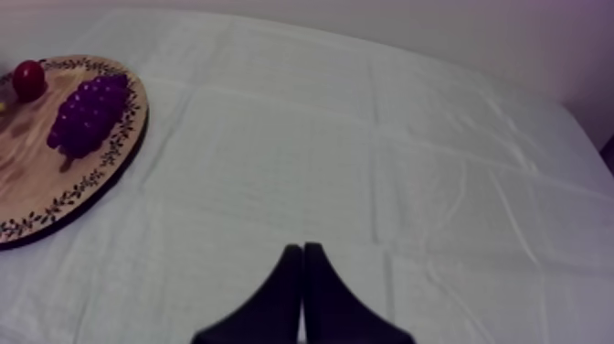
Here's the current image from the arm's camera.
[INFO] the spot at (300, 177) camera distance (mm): 355
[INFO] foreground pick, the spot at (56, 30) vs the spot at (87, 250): spot at (87, 250)
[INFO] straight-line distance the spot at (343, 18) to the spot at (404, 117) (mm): 235
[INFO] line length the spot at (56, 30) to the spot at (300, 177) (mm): 491
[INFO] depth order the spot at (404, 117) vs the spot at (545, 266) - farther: spot at (404, 117)
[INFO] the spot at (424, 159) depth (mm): 423
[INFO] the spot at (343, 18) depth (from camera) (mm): 581
